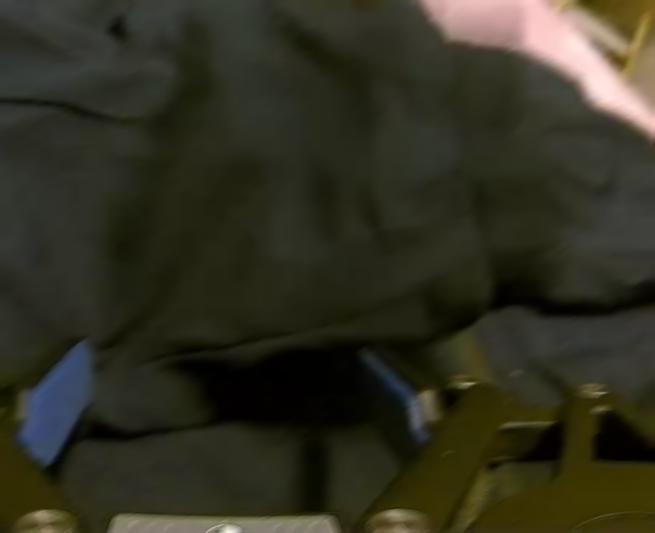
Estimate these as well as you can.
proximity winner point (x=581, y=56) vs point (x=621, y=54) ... point (x=581, y=56)
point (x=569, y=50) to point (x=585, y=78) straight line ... 70 millimetres
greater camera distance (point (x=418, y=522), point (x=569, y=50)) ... point (x=569, y=50)
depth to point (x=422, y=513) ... 70 millimetres
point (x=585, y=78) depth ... 597 millimetres
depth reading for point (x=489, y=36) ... 549 millimetres
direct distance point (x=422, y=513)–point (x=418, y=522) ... 2 millimetres
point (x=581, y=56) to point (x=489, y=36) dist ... 187 millimetres
